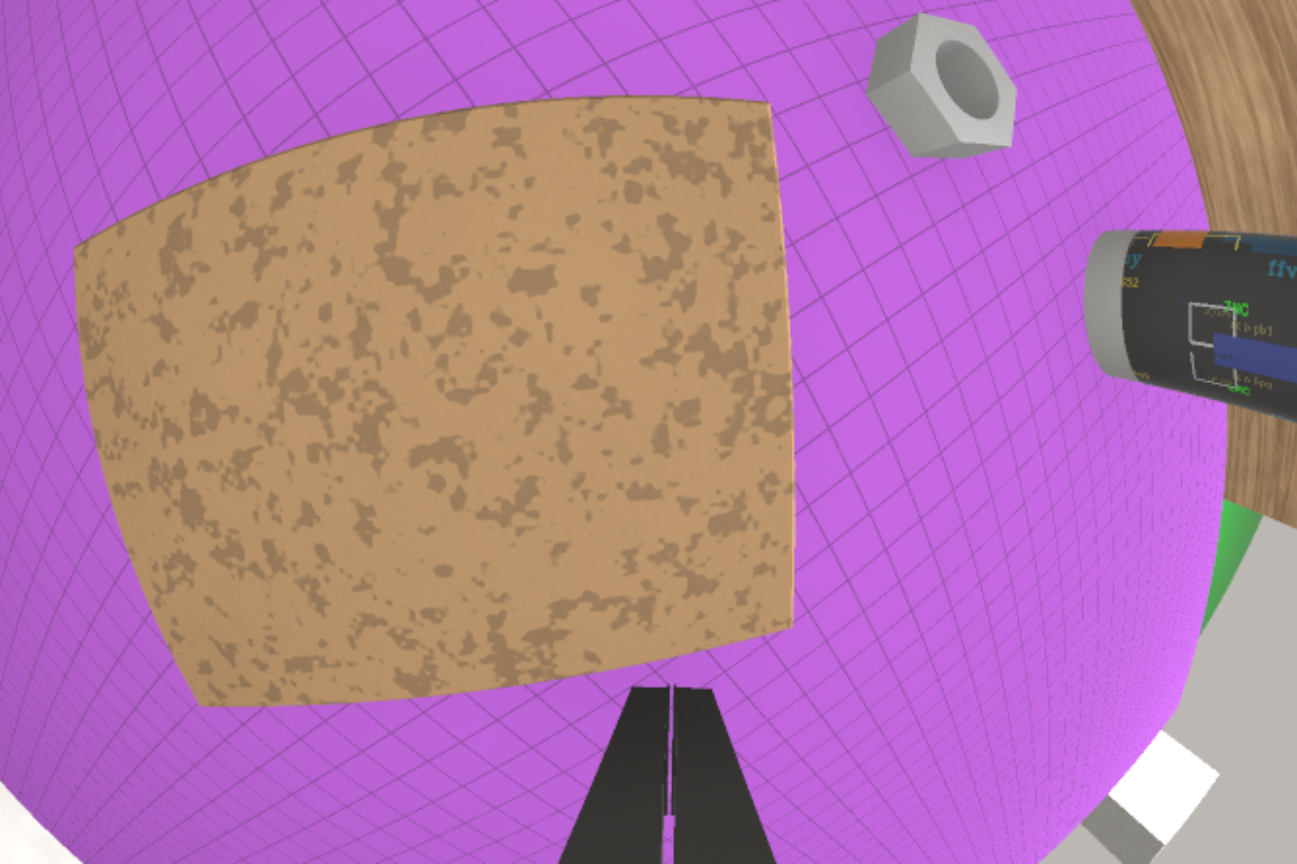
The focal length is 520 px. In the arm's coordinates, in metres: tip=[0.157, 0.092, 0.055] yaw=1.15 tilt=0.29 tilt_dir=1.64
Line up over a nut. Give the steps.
Nut: at (923, 98)
Spot straight below the gripper: (657, 671)
Gap right in the image ≈ 0.050 m
Gap up in the image ≈ 0.132 m
Image right, in the arm's axes = (cos(yaw), sin(yaw)) = (cos(1.15), sin(1.15)) = (0.408, 0.913)
Image up, in the arm's axes = (-sin(yaw), cos(yaw)) = (-0.913, 0.408)
Move = gap right · image right + gap up · image up = 0.050 · (0.408, 0.913) + 0.132 · (-0.913, 0.408) = (-0.100, 0.100) m
Goal = tip + move = (0.157, 0.092) + (-0.100, 0.100) = (0.057, 0.192) m
Distance to move = √((-0.100)² + 0.100²) = 0.141 m
Lined up before moving (within 0.02 m)? 0.141 ≥ 0.02, so no
